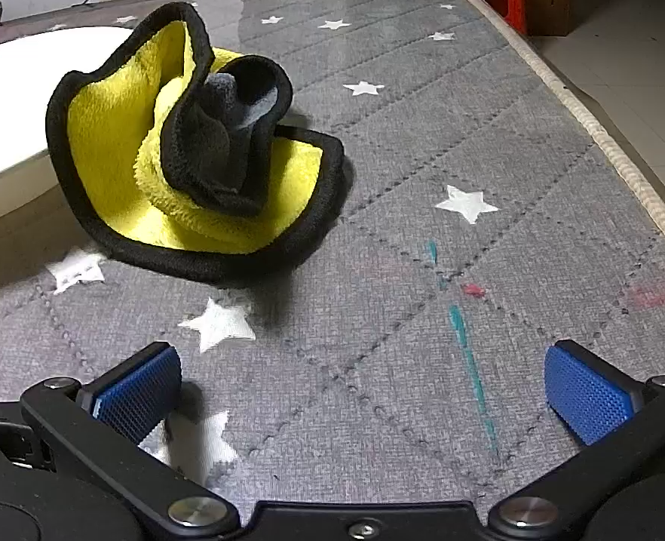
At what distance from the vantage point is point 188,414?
0.151 metres

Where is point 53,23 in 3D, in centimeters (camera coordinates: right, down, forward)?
(-30.6, -25.5, 51.0)

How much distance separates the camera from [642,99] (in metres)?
1.789

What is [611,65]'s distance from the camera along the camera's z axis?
2031 millimetres

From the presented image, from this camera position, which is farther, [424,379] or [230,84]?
[230,84]

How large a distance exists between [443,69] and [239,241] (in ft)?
0.657

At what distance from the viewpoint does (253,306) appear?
0.597 ft

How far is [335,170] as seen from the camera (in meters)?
0.232

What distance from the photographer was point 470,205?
0.215 meters

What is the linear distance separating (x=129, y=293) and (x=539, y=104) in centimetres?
22.7

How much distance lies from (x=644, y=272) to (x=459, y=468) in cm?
10.3

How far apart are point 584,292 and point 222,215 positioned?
12.2 cm

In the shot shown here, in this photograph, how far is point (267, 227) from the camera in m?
0.204

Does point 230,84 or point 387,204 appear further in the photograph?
point 230,84

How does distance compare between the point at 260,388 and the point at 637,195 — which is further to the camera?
the point at 637,195

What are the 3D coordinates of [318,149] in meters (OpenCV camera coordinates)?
(-0.006, -0.054, 0.249)

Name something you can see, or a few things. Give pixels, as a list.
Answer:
- yellow cloth (184, 160)

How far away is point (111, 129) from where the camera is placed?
0.211m
